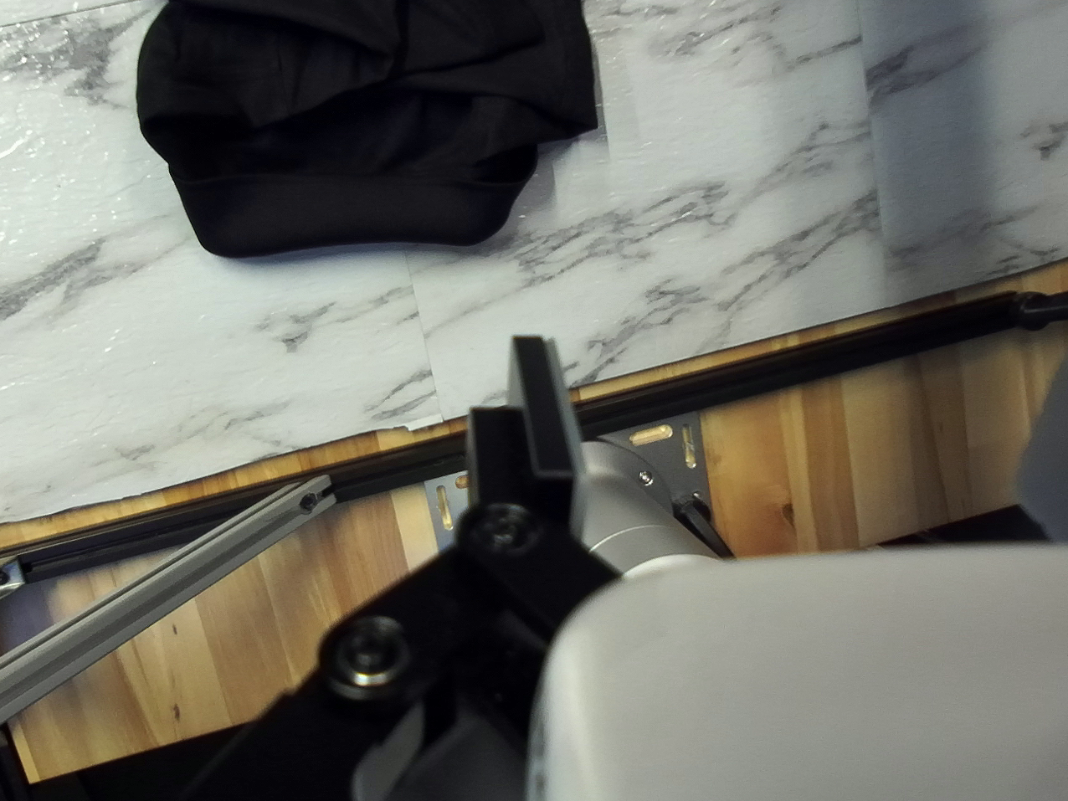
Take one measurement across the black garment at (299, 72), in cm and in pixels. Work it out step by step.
Real size ≈ 25.1 cm
Endpoints: (139, 81), (590, 57)
Size in pixels = √((590 - 139)² + (81 - 57)²) = 452 px
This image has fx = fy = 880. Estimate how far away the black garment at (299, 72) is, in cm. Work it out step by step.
Depth = focal length × real size / size in pixels = 880 × 25.1 / 452 = 48.9 cm
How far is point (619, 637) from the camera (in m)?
0.072
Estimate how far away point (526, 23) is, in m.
0.497
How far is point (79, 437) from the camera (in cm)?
52.2
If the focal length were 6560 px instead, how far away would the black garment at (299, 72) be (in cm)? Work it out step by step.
Depth = focal length × real size / size in pixels = 6560 × 25.1 / 452 = 364.3 cm
